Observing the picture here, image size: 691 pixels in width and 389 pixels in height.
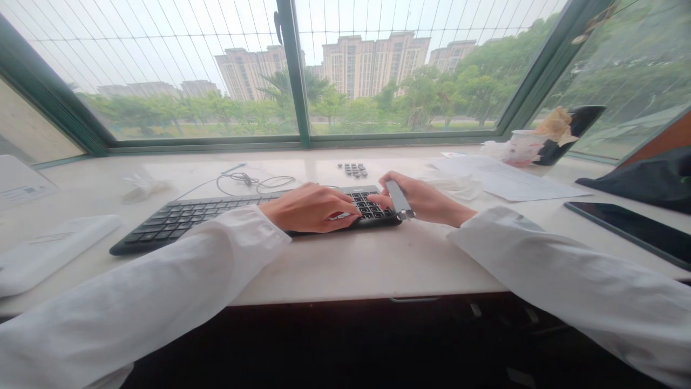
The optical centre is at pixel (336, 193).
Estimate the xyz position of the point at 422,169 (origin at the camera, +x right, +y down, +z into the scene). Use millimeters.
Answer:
(256, -95, 499)

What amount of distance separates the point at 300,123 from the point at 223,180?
1.368 ft

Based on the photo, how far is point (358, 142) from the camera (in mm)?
788

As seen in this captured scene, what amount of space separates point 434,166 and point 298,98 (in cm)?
57.3

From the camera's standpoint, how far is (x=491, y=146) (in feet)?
2.03

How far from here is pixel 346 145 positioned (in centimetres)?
77.7

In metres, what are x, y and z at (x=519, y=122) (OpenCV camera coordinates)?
(0.824, -0.423, 0.748)

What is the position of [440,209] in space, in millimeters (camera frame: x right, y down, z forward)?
(133, 27, 213)

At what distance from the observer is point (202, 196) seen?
36.3 centimetres

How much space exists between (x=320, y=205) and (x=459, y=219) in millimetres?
171

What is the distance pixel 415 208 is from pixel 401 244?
7.3cm

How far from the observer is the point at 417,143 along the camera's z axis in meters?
0.83

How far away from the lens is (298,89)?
596 mm

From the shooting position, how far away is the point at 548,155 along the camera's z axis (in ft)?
1.70

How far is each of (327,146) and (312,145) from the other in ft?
0.22

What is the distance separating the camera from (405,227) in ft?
0.89

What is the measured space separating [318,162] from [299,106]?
0.30m

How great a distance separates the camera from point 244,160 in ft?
2.11
